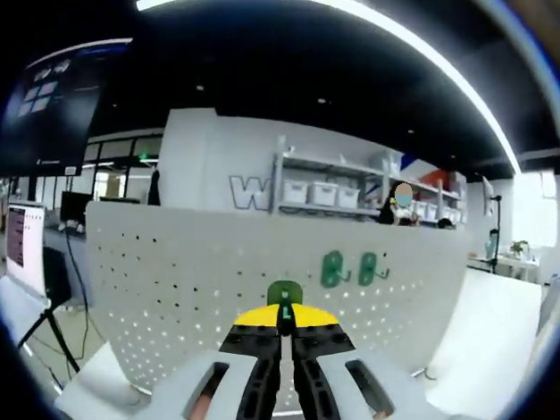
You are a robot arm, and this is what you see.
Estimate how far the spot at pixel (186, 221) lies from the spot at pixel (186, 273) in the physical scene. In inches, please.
Measured point to point, the spot at pixel (186, 273) and the spot at pixel (186, 221) are 2.3 inches apart.

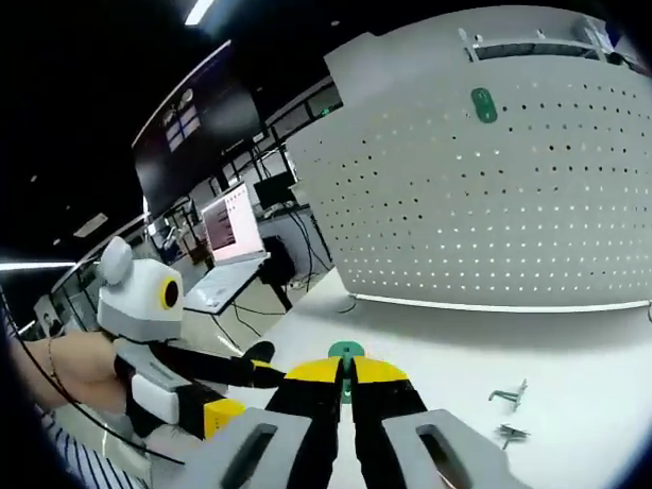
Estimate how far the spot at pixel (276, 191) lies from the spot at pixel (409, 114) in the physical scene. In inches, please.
Measured point to point, the spot at pixel (409, 114) and the spot at pixel (276, 191) are 104.3 inches apart.

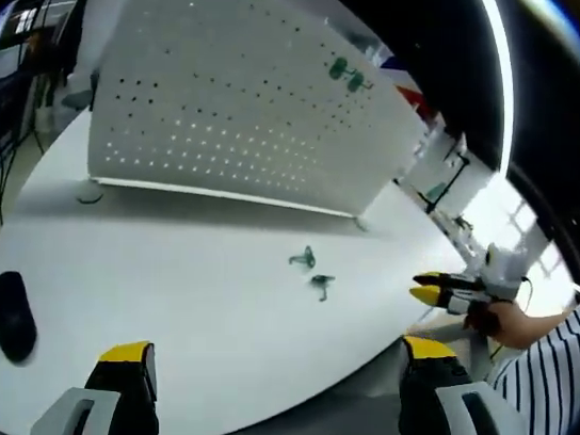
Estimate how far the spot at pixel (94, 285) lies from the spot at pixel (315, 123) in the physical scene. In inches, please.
Measured point to point, the spot at pixel (315, 123) and the spot at pixel (94, 285) are 17.0 inches apart.

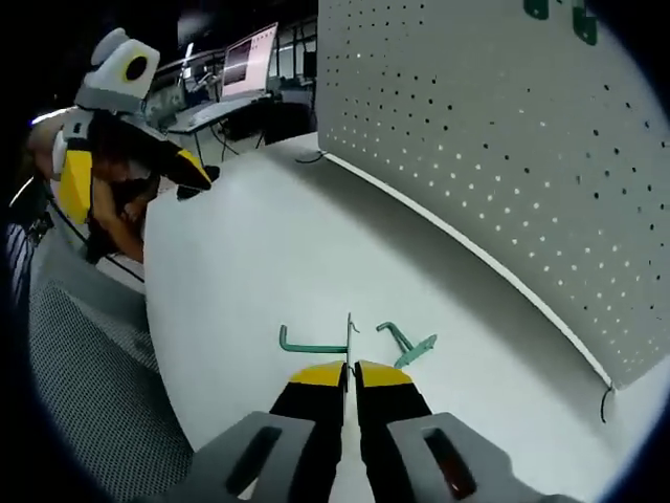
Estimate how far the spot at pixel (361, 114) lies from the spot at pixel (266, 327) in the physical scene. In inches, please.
Measured point to point, the spot at pixel (266, 327) and the spot at pixel (361, 114) are 12.4 inches apart.

